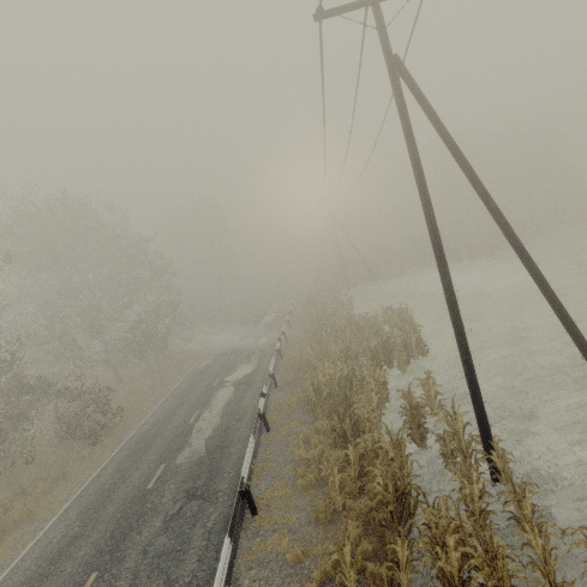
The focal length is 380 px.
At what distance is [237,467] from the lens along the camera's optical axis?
46.1 feet

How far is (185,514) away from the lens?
40.2 ft

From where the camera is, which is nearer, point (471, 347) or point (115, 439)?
point (471, 347)

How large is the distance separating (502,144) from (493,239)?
18.4 meters

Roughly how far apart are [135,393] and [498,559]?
28.2 m

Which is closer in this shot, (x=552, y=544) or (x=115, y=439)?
(x=552, y=544)

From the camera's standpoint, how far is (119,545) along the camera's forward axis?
38.7 ft

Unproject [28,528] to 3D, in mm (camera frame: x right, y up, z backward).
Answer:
(-9470, -8393, -15073)

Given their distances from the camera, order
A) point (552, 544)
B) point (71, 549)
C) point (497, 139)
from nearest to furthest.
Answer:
1. point (552, 544)
2. point (71, 549)
3. point (497, 139)

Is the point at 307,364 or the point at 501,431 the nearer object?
the point at 501,431

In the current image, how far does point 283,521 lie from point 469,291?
84.4 ft

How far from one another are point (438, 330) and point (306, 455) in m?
14.2

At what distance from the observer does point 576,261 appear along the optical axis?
28.7 metres

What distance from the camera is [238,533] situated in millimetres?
10823

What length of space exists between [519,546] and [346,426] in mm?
5395

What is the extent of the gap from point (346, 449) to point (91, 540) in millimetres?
8132

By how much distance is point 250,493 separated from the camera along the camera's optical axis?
37.0 feet

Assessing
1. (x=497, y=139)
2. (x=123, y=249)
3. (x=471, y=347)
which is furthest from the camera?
(x=497, y=139)

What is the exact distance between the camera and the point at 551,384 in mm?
13448
